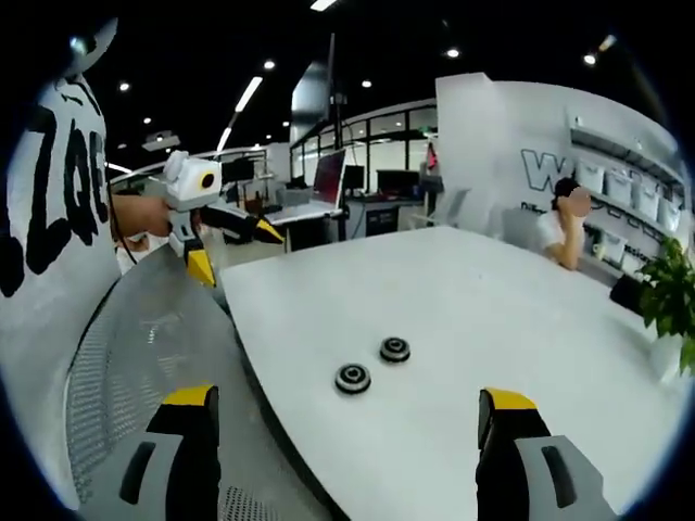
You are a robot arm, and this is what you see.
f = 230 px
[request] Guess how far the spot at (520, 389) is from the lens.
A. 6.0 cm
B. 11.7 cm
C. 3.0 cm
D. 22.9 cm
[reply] D.
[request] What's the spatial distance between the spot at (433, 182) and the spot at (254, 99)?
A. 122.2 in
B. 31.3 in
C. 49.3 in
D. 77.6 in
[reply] A.
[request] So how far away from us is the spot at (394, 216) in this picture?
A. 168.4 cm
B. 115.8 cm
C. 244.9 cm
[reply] C.
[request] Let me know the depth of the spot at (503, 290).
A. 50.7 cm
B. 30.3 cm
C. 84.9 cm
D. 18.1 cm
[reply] A.
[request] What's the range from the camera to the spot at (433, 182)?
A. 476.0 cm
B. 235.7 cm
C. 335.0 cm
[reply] B.
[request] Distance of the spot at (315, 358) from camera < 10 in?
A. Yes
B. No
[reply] B.
